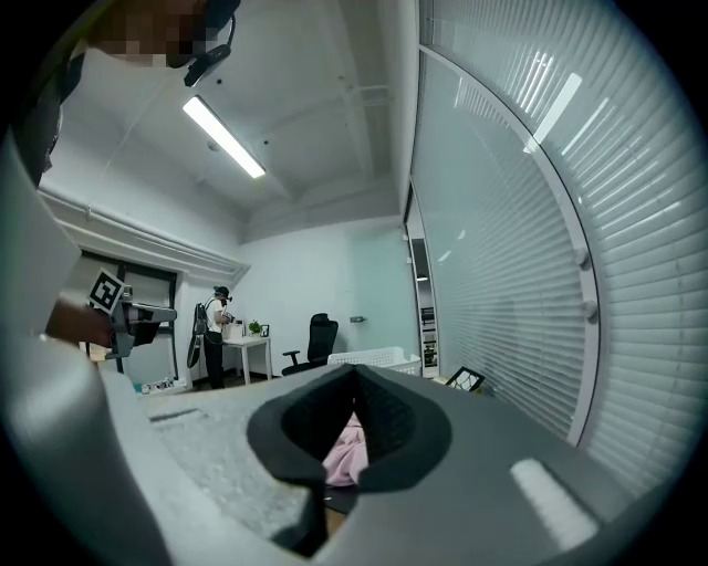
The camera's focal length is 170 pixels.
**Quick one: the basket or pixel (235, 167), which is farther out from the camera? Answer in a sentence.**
From the camera's viewpoint, the farther of pixel (235, 167) and the basket is pixel (235, 167).

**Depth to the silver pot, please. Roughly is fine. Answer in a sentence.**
There isn't a silver pot in this view.

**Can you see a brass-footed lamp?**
No.

